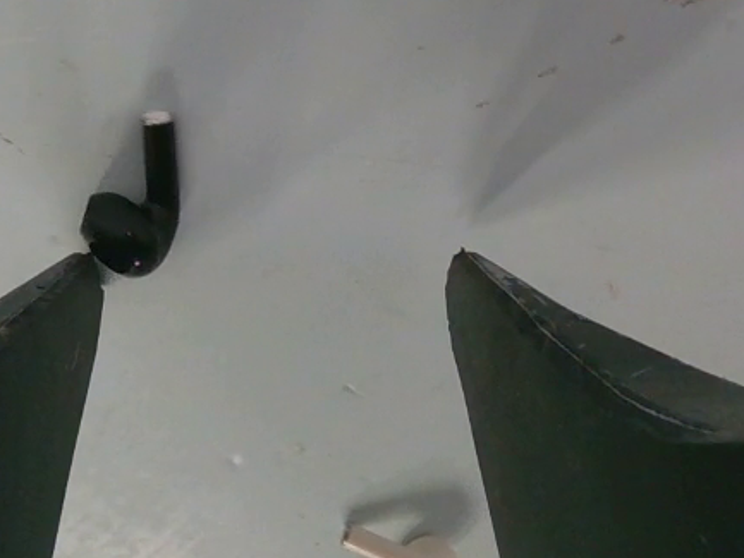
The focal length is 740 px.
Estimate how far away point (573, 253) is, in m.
0.166
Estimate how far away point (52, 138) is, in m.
0.140
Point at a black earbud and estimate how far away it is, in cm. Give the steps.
Location: (131, 227)
Edge pixels: (103, 265), (176, 152)
Size in pixels = sqrt((176 - 103)^2 + (265 - 152)^2) = 135 px
Actual size: about 2.8 cm
Distance from the camera = focal length * actual size / size in pixels = 740 * 2.8 / 135 = 15.3 cm
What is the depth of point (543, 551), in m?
0.097
